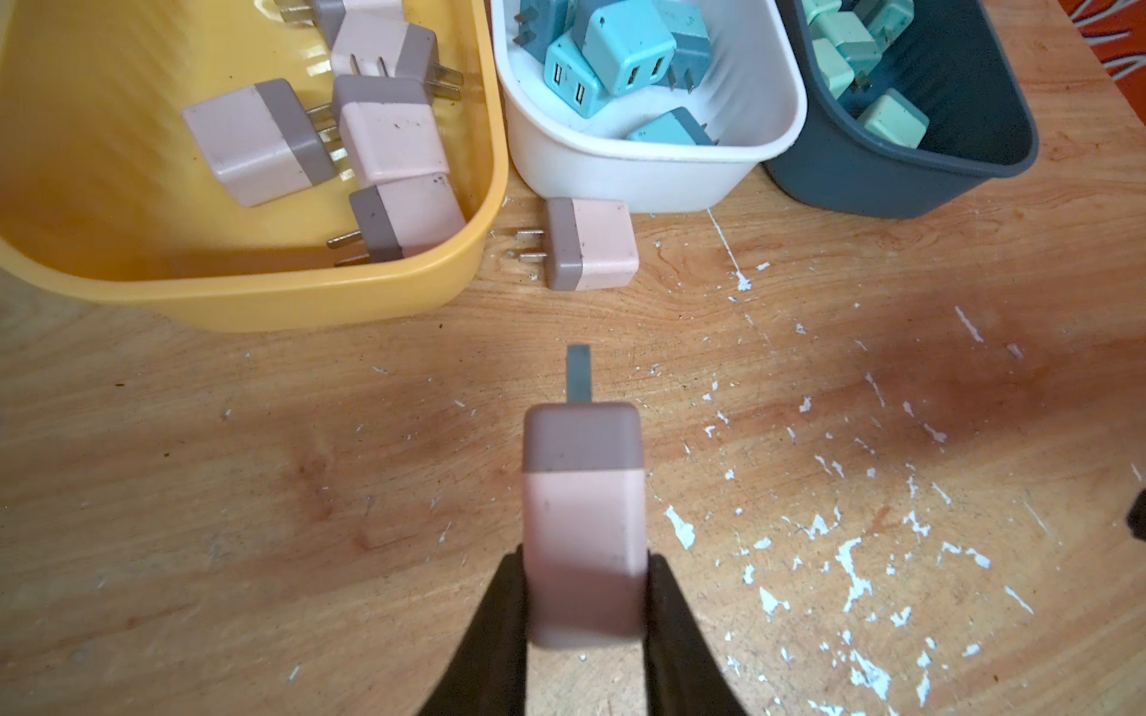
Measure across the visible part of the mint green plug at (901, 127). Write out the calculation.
True span ≈ 4.2 cm
Endpoints: (872, 102), (919, 142)
Span in pixels = sqrt((919 - 872)^2 + (142 - 102)^2) = 62 px
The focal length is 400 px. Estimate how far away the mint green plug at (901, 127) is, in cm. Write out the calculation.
Distance from the camera = focal length * true span / span in pixels = 400 * 4.2 / 62 = 27.1 cm
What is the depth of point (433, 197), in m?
0.188
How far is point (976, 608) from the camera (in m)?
0.214
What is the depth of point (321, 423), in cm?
17.7
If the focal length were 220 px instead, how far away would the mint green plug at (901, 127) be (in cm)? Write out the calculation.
Distance from the camera = focal length * true span / span in pixels = 220 * 4.2 / 62 = 14.9 cm
